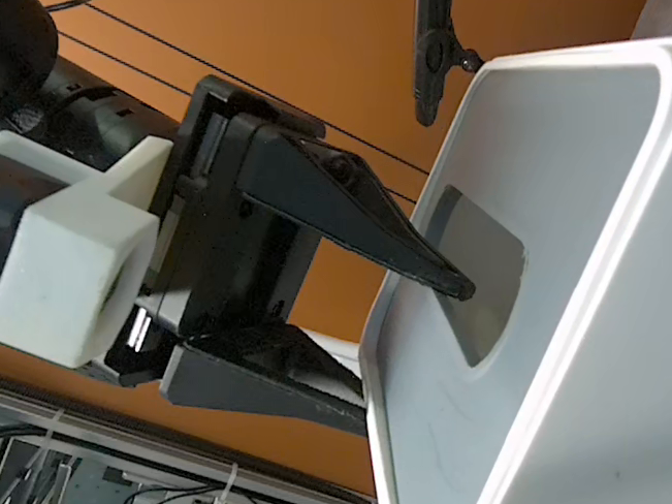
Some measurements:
Query: How far is point (x=68, y=95) from where the picture was taken in cm?
Result: 28.4 centimeters or so.
Query: Give me the depth of point (x=570, y=205). I need it in cm.
Result: I'd estimate 14.9 centimeters.
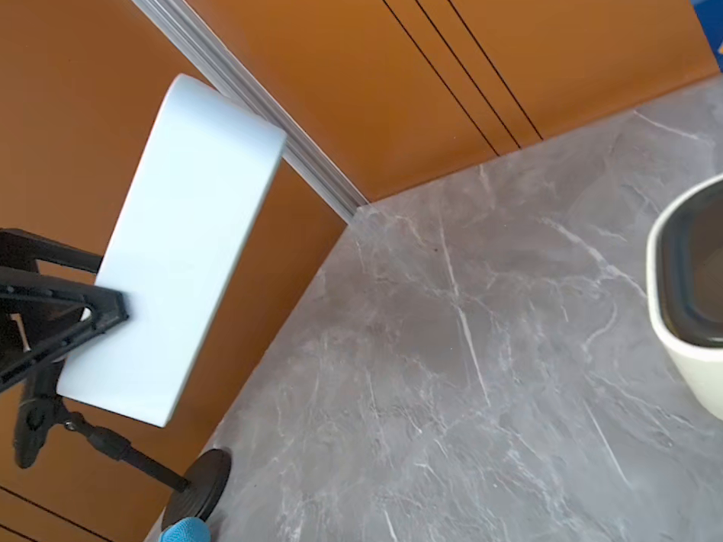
Query: How far is point (x=266, y=131) from where the picture was taken in cm?
Result: 27.6 centimeters or so.
Query: Give me the depth of point (x=380, y=481). I need it in cm.
Result: I'd estimate 42.6 centimeters.
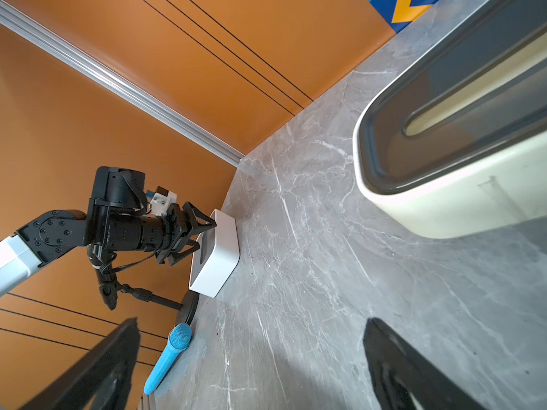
Query: How far is point (x=166, y=160) from where the picture was taken in cm?
Result: 76.9 centimeters or so.
Query: Give me the depth of point (x=213, y=157). I need it in cm.
Result: I'd estimate 86.7 centimeters.
